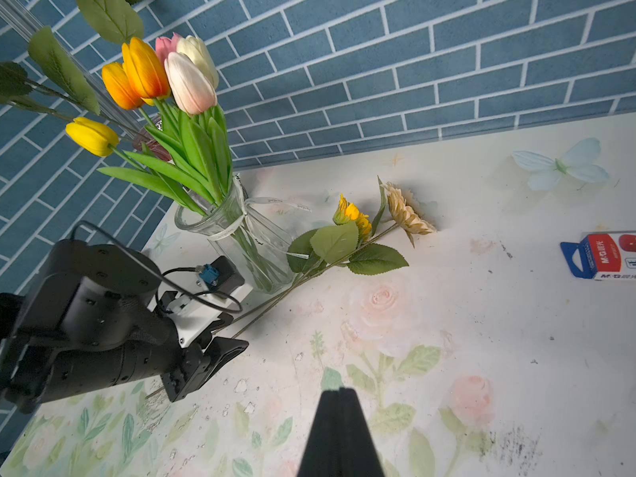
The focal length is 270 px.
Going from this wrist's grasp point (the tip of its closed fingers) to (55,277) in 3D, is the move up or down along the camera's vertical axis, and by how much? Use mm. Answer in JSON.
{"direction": "up", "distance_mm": 29}

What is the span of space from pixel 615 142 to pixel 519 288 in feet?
0.838

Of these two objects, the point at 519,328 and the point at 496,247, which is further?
the point at 496,247

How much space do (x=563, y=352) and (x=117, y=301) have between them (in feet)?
1.360

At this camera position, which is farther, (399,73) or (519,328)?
(399,73)

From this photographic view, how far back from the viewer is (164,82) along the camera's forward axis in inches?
11.10

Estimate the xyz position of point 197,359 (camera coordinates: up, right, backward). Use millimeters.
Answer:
(-118, -124, -282)

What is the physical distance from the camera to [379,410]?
307 mm

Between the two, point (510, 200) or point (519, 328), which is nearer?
point (519, 328)

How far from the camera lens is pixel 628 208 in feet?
1.011

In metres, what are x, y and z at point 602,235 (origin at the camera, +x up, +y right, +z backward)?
(0.003, 0.330, -0.293)

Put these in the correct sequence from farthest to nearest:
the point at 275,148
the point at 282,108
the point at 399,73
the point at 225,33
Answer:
the point at 275,148 > the point at 282,108 > the point at 225,33 > the point at 399,73

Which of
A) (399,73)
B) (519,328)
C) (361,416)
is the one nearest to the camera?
(361,416)

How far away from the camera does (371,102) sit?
1.688ft

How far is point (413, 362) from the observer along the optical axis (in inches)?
12.56

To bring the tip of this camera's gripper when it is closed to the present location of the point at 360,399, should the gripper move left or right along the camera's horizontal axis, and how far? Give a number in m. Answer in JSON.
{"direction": "right", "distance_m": 0.047}

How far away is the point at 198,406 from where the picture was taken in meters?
0.415

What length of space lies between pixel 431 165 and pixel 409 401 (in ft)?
1.183

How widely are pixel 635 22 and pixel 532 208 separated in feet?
0.750

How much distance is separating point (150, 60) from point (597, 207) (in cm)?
53.2

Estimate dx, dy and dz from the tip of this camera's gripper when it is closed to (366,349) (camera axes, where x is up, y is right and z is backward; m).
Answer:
(-0.085, 0.060, -0.259)

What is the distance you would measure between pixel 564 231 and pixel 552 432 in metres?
0.221

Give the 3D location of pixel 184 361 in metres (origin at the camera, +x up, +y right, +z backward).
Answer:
(-0.121, -0.139, -0.285)

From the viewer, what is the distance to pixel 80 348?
0.202 meters

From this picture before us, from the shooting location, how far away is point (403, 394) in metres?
0.305

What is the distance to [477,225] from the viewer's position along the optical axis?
14.92 inches

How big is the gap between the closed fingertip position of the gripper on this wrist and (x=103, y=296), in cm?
19.1
